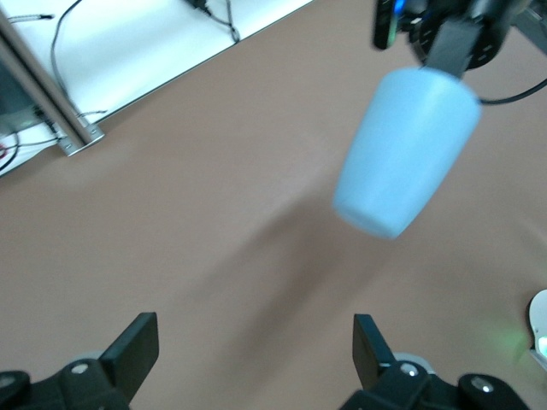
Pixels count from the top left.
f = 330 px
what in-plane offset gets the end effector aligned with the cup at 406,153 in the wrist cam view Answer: Approximately 11.2cm to the right and 9.7cm up.
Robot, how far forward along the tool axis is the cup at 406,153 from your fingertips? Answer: 10.3cm ahead.
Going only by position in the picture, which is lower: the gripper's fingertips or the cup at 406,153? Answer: The gripper's fingertips are lower in the picture.
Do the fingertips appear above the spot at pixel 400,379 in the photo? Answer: Yes.
